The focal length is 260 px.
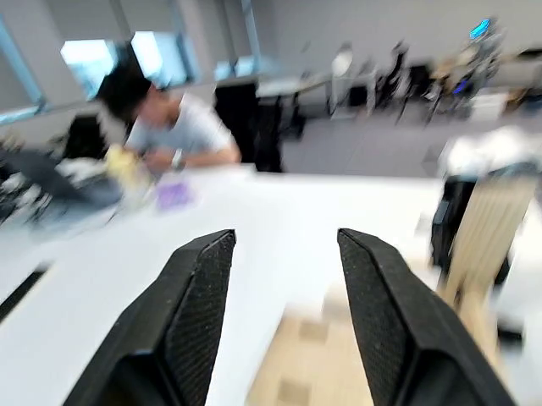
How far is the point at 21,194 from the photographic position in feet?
3.032

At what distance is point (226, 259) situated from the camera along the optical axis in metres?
0.093

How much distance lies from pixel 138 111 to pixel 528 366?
46.37 inches

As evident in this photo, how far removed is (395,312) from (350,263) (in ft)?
0.104

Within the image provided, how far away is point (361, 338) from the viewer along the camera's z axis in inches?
3.06

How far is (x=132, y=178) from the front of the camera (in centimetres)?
73.1

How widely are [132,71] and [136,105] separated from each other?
111 millimetres

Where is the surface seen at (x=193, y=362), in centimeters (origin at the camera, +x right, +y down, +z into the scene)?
(-2.1, 3.5, 6.3)

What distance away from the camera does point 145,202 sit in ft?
2.517

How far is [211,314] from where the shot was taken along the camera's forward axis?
2.93 inches

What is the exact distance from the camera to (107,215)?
2.473 feet

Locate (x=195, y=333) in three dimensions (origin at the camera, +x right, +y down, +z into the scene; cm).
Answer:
(-2.1, 2.9, 6.4)

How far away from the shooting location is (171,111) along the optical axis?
3.282ft

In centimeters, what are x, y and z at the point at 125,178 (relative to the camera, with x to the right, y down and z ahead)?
(-43.0, -11.3, 72.4)

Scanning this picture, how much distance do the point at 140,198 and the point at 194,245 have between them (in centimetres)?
78.2

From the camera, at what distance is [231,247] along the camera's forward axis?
0.099 meters
